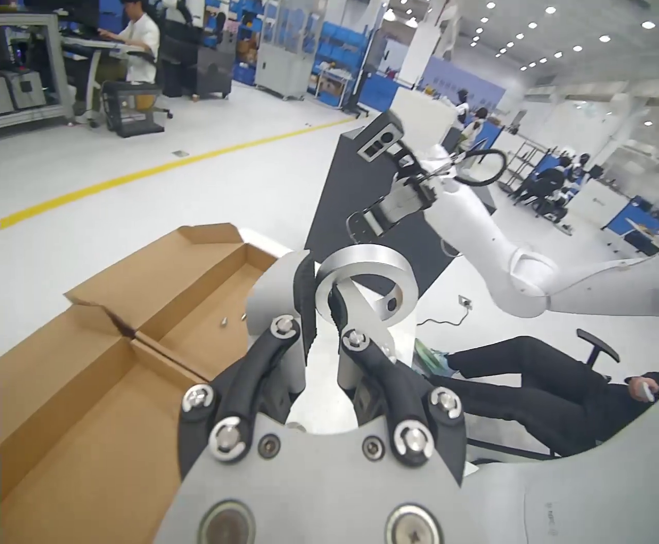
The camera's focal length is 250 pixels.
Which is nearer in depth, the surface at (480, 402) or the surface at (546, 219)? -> surface at (480, 402)
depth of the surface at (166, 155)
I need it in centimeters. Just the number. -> 233
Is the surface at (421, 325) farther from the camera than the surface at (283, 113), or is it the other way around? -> surface at (283, 113)
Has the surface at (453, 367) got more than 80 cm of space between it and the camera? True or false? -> True.
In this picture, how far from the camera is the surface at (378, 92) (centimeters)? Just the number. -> 596
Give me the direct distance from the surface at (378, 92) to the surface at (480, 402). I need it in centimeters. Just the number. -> 716
